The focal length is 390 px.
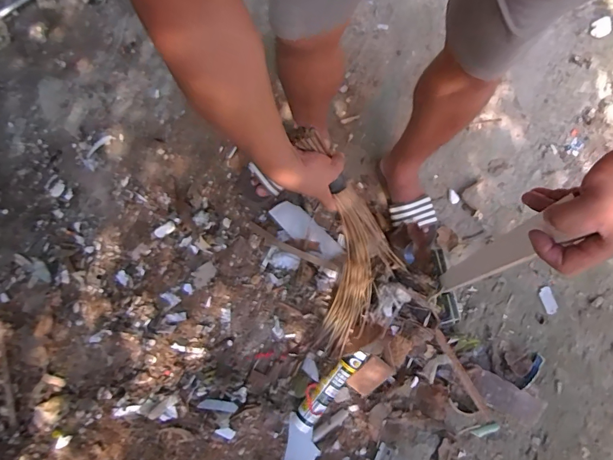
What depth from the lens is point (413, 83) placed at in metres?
1.08

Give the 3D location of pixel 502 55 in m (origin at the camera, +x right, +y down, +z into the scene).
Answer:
(0.264, -0.235, 0.525)

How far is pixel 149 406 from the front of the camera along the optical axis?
0.92 m

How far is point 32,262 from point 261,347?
0.64m

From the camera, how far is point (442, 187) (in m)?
1.00

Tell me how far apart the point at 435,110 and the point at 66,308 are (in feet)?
3.26

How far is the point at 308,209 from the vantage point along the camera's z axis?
3.262ft

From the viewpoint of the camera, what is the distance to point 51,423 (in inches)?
36.84

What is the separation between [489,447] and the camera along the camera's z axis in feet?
2.72

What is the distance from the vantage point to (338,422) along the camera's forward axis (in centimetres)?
88.8

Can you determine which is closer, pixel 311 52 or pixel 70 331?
pixel 311 52

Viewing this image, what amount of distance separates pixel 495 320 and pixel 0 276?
1255 millimetres

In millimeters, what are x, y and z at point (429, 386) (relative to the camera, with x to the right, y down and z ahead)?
(270, 343, 854)

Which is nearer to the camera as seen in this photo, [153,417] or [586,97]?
[153,417]

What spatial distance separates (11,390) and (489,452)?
3.687ft

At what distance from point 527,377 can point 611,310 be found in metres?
0.28

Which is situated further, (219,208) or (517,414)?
(219,208)

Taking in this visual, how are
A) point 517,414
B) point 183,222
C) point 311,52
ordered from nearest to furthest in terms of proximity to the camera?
1. point 311,52
2. point 517,414
3. point 183,222

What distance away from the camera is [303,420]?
85.4cm

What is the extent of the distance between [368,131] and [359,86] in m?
0.14

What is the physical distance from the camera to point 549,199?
0.40 metres

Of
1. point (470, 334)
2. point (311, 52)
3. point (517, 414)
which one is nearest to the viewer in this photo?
point (311, 52)

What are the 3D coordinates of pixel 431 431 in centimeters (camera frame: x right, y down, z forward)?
(26.7, 43.1, 83.4)
